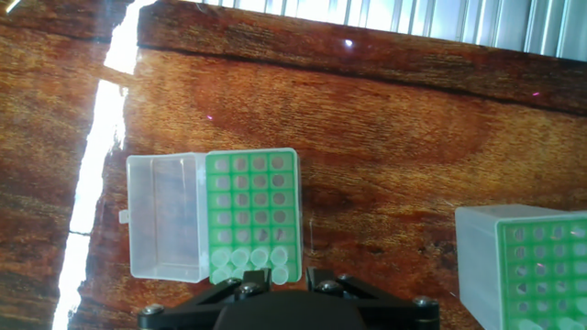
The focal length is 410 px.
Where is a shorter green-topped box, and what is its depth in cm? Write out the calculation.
Pixel: (251, 175)
Opposite edges: (207, 219), (300, 215)
Size in the image = sqrt((300 - 207)^2 + (219 - 215)^2) = 93 px
Actual size: about 8.6 cm
Distance from the camera = focal length * actual size / size in the image = 410 * 8.6 / 93 = 37.9 cm
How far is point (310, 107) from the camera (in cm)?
51.9
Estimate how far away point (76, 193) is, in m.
0.529
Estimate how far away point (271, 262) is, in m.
0.378
